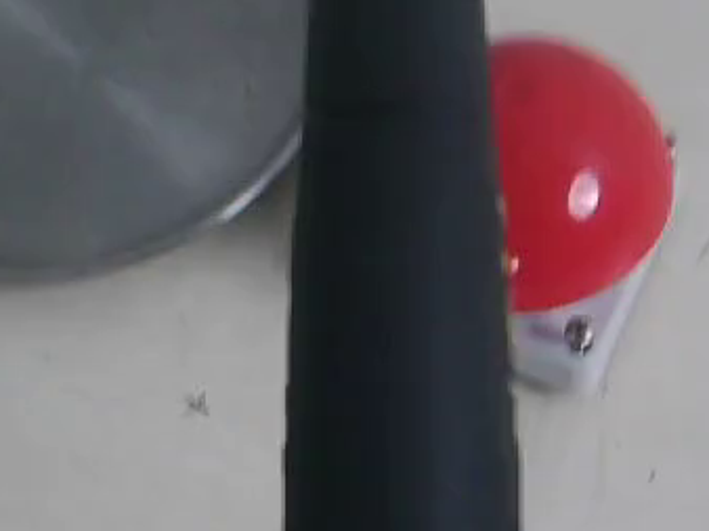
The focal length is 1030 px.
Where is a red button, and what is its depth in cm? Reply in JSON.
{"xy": [584, 164], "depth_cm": 29.0}
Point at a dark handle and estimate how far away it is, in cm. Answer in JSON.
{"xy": [399, 332], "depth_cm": 8.7}
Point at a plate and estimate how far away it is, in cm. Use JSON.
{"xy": [61, 91], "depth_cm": 39.8}
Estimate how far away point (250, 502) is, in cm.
32.7
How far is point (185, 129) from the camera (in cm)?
38.5
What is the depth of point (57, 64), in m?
0.404
